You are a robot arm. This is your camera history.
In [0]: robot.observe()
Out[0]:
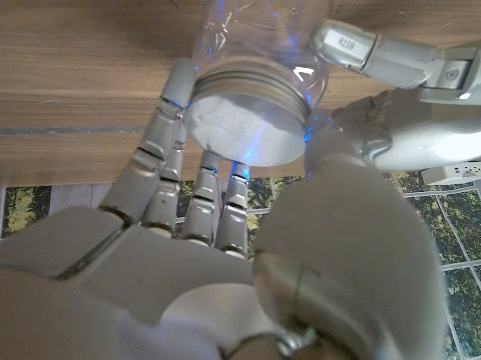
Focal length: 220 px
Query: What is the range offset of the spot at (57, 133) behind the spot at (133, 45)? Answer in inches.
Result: 4.9in.
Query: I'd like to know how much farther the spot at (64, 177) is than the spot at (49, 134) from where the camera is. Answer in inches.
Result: 6.0in.
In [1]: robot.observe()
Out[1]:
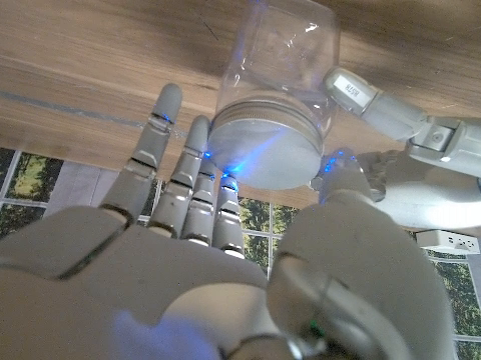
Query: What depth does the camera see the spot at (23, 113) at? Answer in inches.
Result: 13.9in.
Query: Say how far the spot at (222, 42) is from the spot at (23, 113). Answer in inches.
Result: 14.1in.
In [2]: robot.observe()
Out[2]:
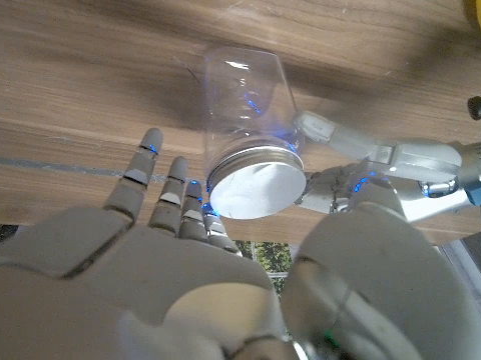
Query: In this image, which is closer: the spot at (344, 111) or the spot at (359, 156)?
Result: The spot at (359, 156).
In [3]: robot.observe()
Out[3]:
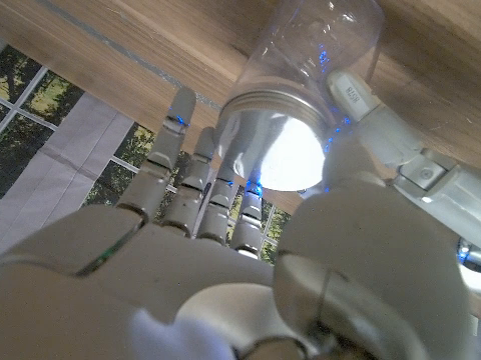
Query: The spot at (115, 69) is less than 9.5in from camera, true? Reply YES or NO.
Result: NO.
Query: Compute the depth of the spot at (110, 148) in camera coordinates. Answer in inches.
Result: 22.6in.
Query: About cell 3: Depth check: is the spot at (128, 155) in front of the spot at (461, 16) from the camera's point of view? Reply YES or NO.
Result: NO.
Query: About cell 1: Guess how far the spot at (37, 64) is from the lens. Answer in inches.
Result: 10.6in.
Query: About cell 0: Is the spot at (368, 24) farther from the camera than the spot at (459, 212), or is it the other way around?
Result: The spot at (459, 212).
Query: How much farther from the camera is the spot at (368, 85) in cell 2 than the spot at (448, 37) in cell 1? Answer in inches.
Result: 2.6in.
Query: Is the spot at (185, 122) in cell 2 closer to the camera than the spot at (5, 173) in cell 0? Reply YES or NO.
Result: YES.
